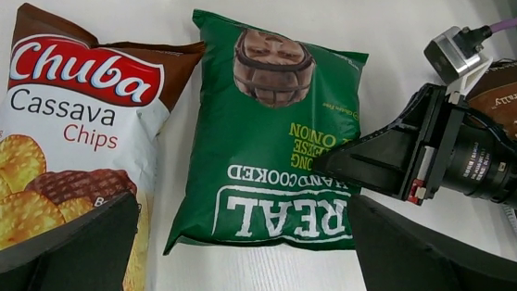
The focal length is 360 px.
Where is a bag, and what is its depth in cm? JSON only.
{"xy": [280, 103], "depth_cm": 33.1}
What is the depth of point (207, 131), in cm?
32.0
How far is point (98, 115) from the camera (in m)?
0.283
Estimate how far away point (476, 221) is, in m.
0.414
